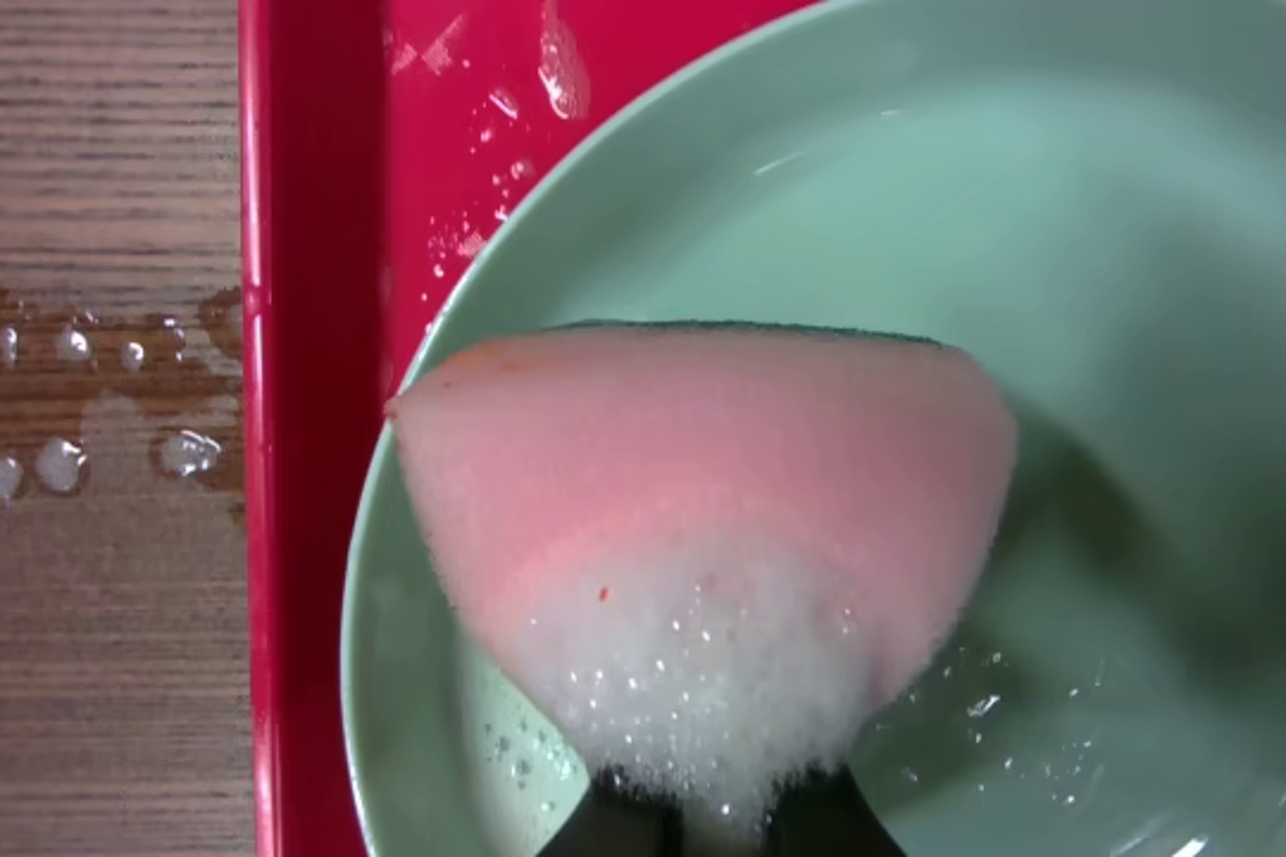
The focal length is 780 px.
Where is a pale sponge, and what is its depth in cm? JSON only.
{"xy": [710, 491], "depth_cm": 7.3}
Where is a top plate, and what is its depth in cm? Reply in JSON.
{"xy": [1144, 194], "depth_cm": 10.7}
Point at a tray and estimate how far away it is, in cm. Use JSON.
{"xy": [420, 103], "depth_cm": 12.0}
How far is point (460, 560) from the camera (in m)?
0.08
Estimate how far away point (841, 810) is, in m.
0.07
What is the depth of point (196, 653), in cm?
12.9
